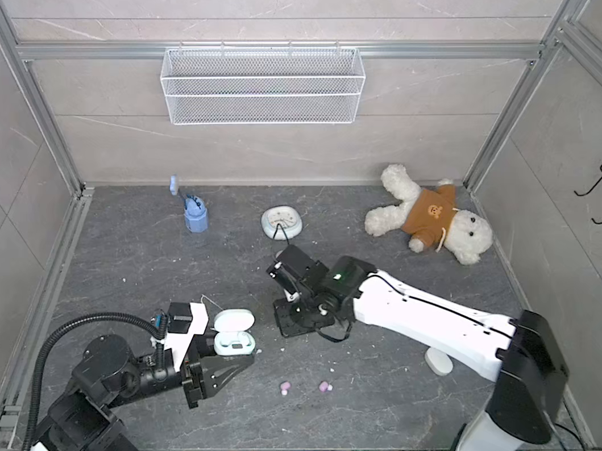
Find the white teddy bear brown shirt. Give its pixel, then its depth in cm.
(433, 215), 105.7 cm
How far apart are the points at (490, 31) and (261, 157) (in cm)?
62.3
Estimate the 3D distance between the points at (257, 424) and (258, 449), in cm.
4.4
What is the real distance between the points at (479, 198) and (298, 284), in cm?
90.6
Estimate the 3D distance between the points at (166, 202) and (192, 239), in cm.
16.2
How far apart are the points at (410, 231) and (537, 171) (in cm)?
32.4
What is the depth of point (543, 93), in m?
0.991
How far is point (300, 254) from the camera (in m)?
0.641
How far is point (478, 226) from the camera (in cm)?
102.1
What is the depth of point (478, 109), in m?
1.074
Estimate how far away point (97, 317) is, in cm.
46.5
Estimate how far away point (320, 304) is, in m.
0.580
